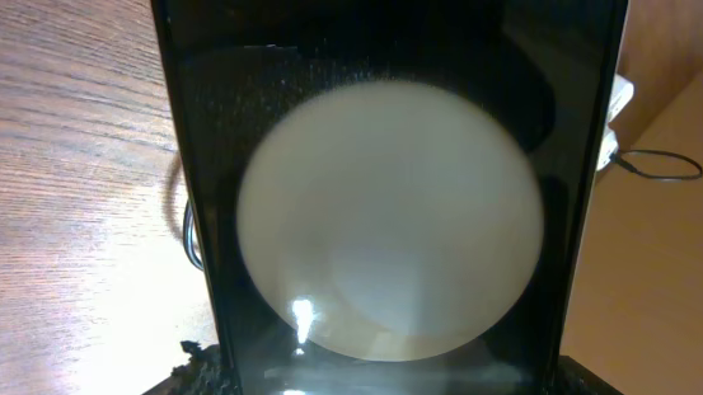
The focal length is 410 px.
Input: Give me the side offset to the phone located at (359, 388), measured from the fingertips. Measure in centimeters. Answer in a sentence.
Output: Measured left/right from the fingertips, the phone sits 0.7 cm to the left.
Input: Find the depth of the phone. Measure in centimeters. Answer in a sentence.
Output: The depth at the phone is 9.1 cm.
